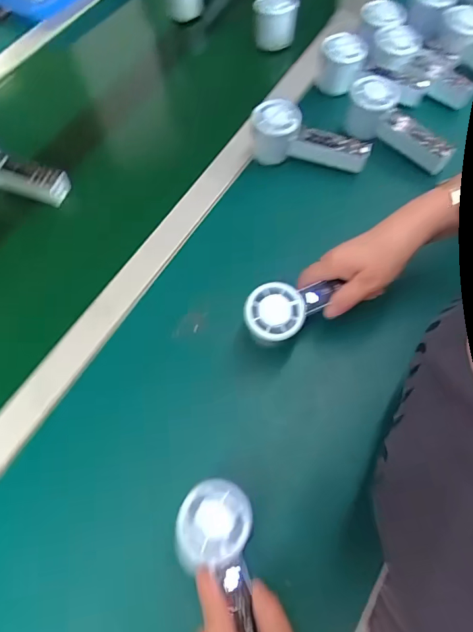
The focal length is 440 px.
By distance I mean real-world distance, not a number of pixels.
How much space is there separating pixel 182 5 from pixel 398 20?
1.263 ft

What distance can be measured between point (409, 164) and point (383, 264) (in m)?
0.248

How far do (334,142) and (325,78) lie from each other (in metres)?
0.149

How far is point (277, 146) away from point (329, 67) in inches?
6.67

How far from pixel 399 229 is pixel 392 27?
40.6 cm

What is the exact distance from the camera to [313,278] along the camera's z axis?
0.459 m

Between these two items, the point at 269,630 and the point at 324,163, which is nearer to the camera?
the point at 269,630

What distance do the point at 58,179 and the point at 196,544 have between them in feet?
1.544

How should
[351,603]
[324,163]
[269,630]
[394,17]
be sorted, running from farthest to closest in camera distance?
[394,17], [324,163], [351,603], [269,630]

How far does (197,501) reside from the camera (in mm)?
357

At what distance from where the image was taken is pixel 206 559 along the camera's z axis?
0.334 m

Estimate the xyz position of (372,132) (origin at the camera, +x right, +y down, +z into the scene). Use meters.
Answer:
(0.189, -0.255, 0.606)

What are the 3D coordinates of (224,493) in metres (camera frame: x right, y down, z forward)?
(-0.010, 0.148, 0.365)

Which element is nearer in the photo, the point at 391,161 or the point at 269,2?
the point at 391,161

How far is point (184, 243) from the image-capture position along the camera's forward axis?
55.2 cm

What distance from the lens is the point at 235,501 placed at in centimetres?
36.3

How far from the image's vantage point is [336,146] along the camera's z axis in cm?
57.6

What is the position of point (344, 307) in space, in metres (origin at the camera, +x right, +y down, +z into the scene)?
(0.110, -0.009, 0.441)

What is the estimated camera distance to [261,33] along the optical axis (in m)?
0.704

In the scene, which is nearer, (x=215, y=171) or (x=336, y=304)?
(x=336, y=304)

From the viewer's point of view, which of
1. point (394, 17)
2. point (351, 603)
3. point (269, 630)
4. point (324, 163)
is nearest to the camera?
point (269, 630)

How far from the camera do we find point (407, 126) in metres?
0.573

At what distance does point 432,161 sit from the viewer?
1.916 feet
